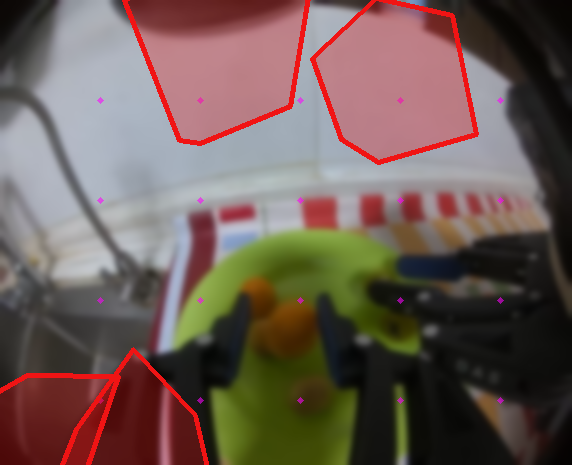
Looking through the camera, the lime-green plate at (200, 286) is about 17.8 cm away.
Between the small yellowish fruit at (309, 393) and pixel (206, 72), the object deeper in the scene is pixel (206, 72).
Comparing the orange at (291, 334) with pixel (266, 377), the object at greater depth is pixel (266, 377).
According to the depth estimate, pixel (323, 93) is 18.2 cm from the camera.
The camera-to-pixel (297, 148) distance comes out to 22.5 cm.
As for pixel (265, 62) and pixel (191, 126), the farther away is pixel (191, 126).
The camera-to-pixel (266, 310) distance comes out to 16.2 cm.
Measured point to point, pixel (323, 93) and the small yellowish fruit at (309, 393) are 25.2 cm apart.
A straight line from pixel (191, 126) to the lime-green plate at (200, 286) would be 15.9 cm long.
